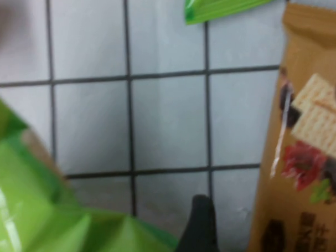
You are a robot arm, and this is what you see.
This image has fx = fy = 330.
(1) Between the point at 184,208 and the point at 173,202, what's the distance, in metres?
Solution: 0.007
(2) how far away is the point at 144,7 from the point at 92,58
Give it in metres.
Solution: 0.038
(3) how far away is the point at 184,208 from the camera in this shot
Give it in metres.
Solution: 0.180
